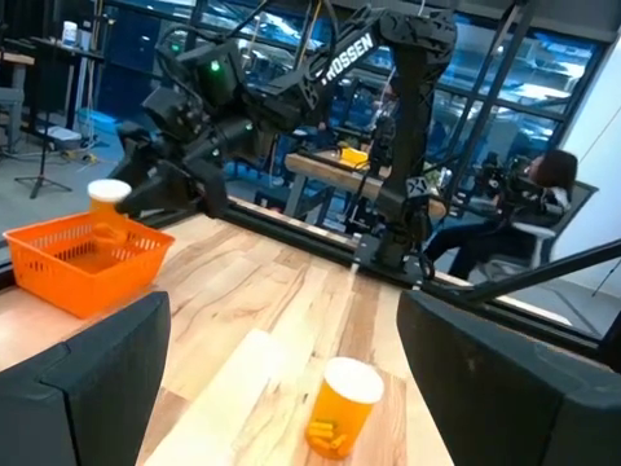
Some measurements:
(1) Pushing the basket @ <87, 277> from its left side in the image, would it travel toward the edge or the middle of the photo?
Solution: the middle
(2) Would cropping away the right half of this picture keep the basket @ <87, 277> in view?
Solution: yes
